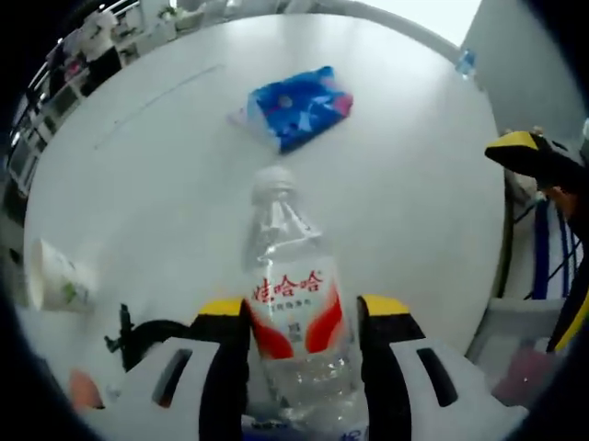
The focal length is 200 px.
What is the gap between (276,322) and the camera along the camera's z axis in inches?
3.12

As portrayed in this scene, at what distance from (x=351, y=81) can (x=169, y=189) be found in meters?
0.316

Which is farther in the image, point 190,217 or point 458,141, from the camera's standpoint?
point 458,141

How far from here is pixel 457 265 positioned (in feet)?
0.503

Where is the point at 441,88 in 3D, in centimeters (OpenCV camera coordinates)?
(39.8, -36.6, 36.2)

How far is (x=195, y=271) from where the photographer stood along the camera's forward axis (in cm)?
13.1

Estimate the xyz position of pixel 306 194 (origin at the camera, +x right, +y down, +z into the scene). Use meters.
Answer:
(0.003, -0.019, 0.168)

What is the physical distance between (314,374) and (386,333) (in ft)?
0.129

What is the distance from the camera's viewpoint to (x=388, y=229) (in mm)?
162

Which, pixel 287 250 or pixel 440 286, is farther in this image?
pixel 440 286

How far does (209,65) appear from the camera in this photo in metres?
0.270

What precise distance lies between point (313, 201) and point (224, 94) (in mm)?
210

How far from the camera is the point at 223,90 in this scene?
0.228 m

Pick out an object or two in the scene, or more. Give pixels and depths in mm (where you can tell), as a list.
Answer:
- round white table [165,175]: 162 mm
- white paper cup [54,277]

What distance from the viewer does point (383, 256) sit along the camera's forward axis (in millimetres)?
151

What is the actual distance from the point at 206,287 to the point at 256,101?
6.50 inches

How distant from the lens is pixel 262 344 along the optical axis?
0.078 metres

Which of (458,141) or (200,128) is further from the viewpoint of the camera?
(458,141)
